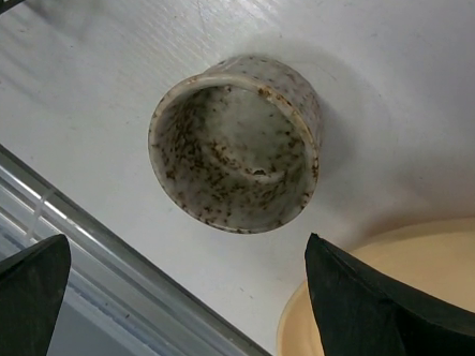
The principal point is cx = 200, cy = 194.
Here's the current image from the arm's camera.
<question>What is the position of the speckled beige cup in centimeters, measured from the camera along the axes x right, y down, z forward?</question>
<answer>1.7, -3.0, 20.0</answer>
